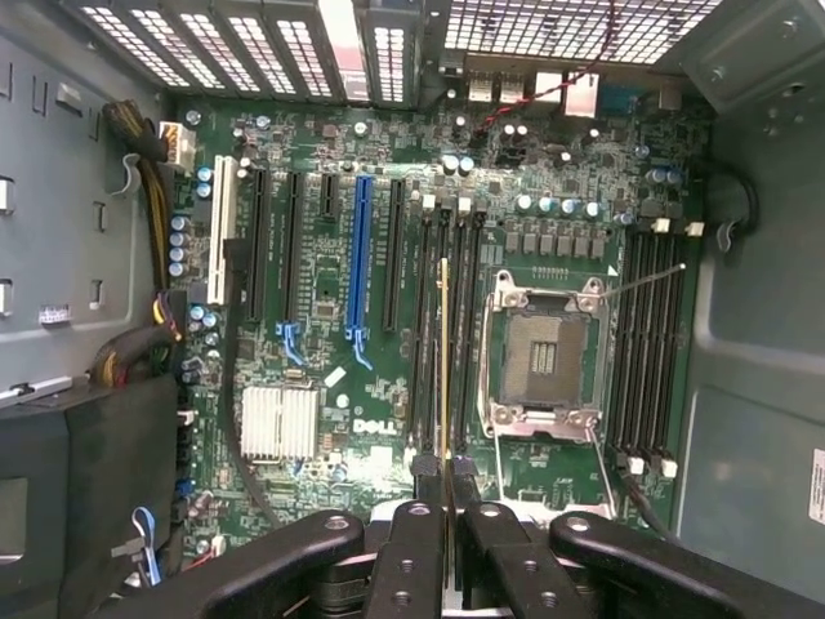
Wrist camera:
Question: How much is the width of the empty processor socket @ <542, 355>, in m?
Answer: 0.077 m

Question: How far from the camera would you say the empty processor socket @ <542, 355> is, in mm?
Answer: 312 mm

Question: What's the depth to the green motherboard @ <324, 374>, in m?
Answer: 0.313 m

